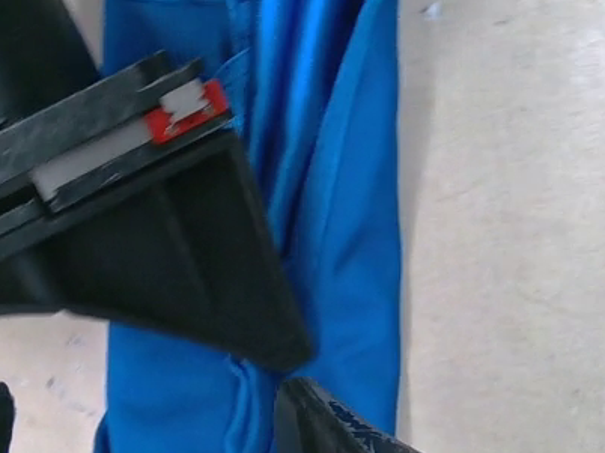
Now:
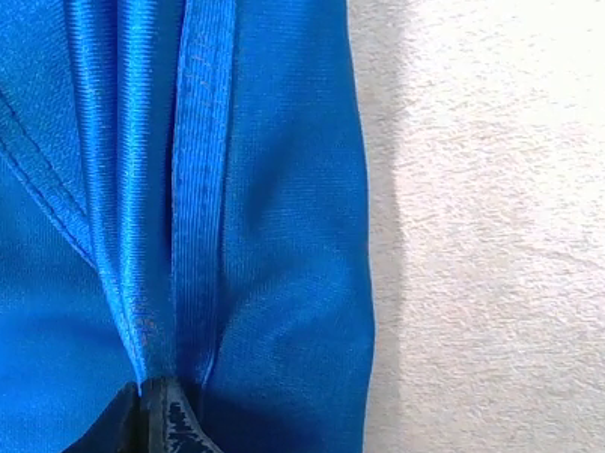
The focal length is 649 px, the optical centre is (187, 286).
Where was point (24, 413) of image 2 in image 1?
[161, 359]
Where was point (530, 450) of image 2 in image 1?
[508, 431]
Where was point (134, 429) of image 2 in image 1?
on the gripper
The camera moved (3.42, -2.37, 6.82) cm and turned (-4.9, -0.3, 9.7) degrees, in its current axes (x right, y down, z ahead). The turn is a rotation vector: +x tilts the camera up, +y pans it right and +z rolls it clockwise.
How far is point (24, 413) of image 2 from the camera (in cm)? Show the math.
Match in image 1: (161, 359)
Lens distortion: small
Without the rotation = (161, 359) rotated by (4.9, 0.3, -9.7) degrees = (172, 306)
Parallax in x = 172 - 24 = 148 px
Pixels from centre = 172 - 187 = -15 px
Depth = (focal length · move right - pixels from centre · move ahead) / parallax = (649 · 3.42 - (-15) · 6.82) / 148 = (2219.58 - (-102.3)) / 148 = 2321.88 / 148 = 15.7 cm
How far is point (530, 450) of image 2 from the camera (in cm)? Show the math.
Match in image 1: (508, 431)
Lens distortion: small
Without the rotation = (508, 431) rotated by (4.9, 0.3, -9.7) degrees = (523, 319)
Parallax in y = 319 - 450 = -131 px
Pixels from centre = 319 - 286 = 33 px
Depth = (focal length · move down - pixels from centre · move ahead) / parallax = (649 · (-2.37) - 33 · 6.82) / (-131) = (-1538.13 - 225.06) / (-131) = -1763.19 / (-131) = 13.5 cm
